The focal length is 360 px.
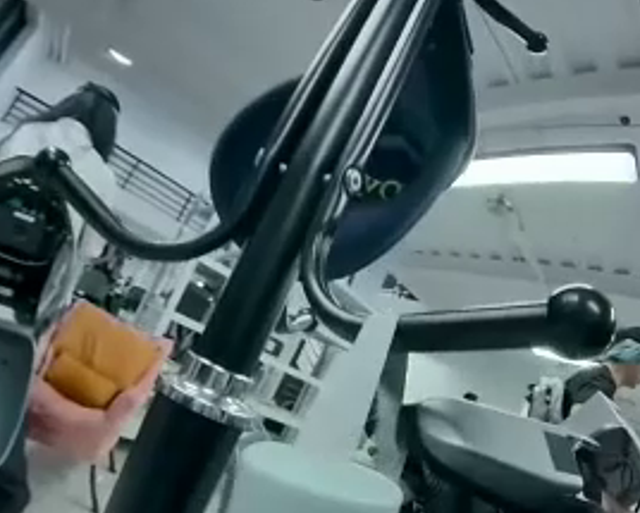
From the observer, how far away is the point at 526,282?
3233 mm

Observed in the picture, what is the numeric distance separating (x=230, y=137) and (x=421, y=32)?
0.444 feet

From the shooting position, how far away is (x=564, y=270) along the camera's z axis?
9.906ft

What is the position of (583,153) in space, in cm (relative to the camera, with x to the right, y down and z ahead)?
(127.3, -54.8, 162.8)

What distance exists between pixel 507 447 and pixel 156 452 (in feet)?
0.479

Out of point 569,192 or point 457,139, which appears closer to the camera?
point 457,139

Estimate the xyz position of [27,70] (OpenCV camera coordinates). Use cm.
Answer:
(-509.9, -376.4, 531.1)

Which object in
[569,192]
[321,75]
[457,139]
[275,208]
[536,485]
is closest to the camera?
[536,485]

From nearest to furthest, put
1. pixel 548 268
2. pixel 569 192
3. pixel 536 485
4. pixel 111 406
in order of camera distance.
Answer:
1. pixel 536 485
2. pixel 111 406
3. pixel 569 192
4. pixel 548 268

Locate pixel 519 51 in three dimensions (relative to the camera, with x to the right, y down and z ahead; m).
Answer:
(0.995, -1.059, 1.700)

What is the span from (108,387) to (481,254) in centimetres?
342.1

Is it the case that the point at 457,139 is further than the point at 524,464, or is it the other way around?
the point at 457,139

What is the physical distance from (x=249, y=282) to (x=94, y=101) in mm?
1228

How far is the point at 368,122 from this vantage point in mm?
192

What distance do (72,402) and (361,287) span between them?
120.45 inches

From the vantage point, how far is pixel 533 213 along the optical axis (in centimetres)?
269.2

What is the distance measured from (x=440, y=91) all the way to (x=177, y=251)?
20.8cm

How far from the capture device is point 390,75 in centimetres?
20.4

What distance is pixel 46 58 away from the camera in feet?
18.305

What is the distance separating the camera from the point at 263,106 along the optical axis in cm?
22.3

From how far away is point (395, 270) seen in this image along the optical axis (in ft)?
14.139

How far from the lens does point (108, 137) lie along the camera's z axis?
1087mm

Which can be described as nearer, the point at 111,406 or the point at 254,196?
the point at 254,196
